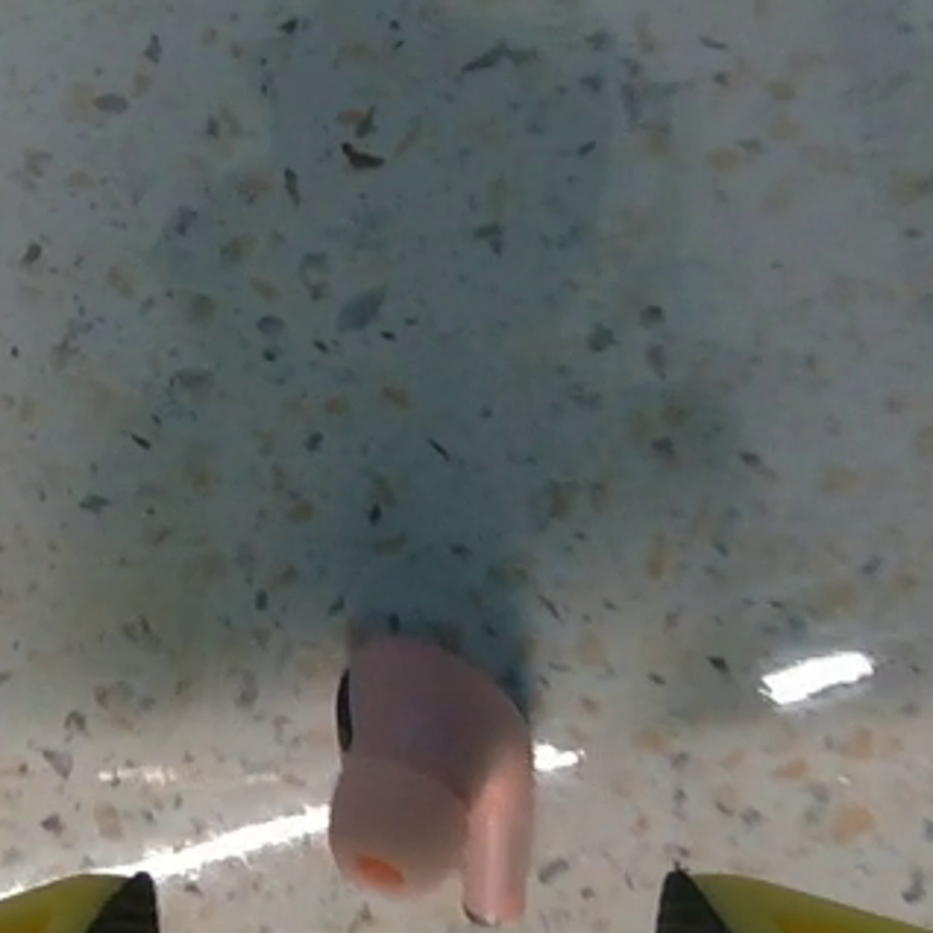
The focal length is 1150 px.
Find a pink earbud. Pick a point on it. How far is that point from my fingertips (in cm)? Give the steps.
Where the fingertips would meet: at (405, 931), depth ≈ 9.3 cm
Pink earbud: at (435, 790), depth ≈ 9.6 cm
Ahead = object depth − fingertip depth = 9.6 − 9.3 = 0.3 cm
Right of the fingertips ≈ 0.3 cm
Down from the fingertips ≈ -1.1 cm
Total distance = √(ahead² + right² + down²) = √(0.3² + 0.3² + (-1.1)²) = 1.2 cm
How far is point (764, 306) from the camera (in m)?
0.098
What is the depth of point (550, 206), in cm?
9.6
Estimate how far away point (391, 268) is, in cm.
9.8
